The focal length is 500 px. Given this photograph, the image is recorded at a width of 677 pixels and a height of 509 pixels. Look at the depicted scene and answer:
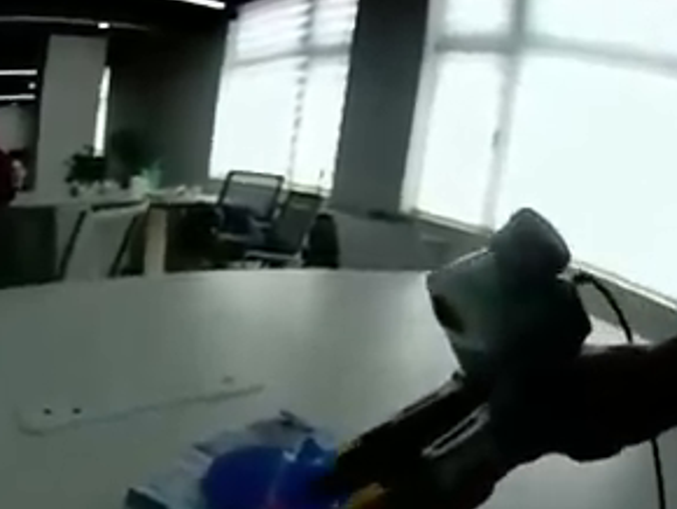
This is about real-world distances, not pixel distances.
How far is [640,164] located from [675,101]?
1.138 ft

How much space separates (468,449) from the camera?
23.5 cm

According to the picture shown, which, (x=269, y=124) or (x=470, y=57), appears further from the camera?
(x=269, y=124)

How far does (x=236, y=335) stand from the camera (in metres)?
0.672

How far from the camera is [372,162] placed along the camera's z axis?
3074 mm

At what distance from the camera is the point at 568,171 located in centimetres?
215.1

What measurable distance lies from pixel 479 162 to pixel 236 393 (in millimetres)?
2312

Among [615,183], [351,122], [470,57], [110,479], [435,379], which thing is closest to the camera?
[110,479]

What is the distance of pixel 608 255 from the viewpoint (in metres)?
2.001

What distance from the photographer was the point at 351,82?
3163 millimetres

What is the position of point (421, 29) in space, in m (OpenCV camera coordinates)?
(0.494, -1.370, 2.710)

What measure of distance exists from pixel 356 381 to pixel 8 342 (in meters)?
0.489

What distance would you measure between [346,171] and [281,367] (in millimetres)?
2727

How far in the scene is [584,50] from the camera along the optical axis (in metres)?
2.010

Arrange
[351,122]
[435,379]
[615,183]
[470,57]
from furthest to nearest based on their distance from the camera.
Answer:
[351,122] → [470,57] → [615,183] → [435,379]

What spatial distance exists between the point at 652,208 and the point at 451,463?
2069mm

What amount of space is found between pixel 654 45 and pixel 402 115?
1522 mm

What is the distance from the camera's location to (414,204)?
2.934 metres

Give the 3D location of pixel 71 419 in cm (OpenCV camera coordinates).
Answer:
(-27.1, 15.3, 42.5)

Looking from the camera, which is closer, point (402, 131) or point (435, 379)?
point (435, 379)

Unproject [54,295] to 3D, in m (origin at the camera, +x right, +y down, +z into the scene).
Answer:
(-0.503, 0.048, 0.781)

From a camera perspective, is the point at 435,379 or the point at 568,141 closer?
the point at 435,379

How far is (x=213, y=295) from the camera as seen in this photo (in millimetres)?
839
